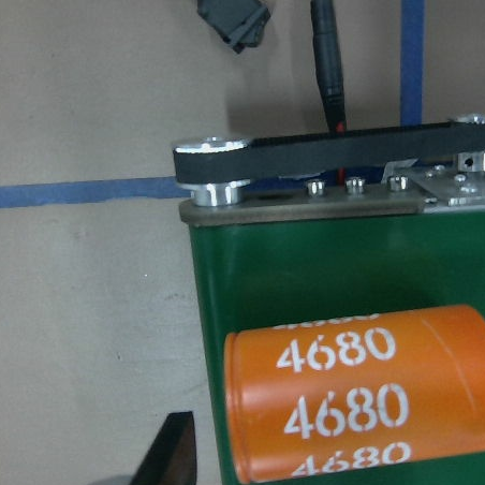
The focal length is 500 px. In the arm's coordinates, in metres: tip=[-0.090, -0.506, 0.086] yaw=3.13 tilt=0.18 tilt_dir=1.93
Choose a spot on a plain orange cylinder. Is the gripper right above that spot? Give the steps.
Plain orange cylinder: at (379, 390)
Where the gripper would land: (343, 420)
Offset right in the image ≈ 0.009 m
Offset up in the image ≈ 0.019 m
Image right, in the arm's axes = (cos(yaw), sin(yaw)) = (cos(3.13), sin(3.13)) = (-1.000, 0.012)
Image up, in the arm's axes = (-sin(yaw), cos(yaw)) = (-0.012, -1.000)
Move = offset right × image right + offset up × image up = 0.009 × (-1.000, 0.012) + 0.019 × (-0.012, -1.000) = (-0.009, -0.019) m
Goal = tip + move = (-0.090, -0.506) + (-0.009, -0.019) = (-0.099, -0.525) m
Length of the move = √((-0.009)² + (-0.019)²) = 0.021 m
Lined up (within 0.02 m)? 0.021 ≥ 0.02, so no
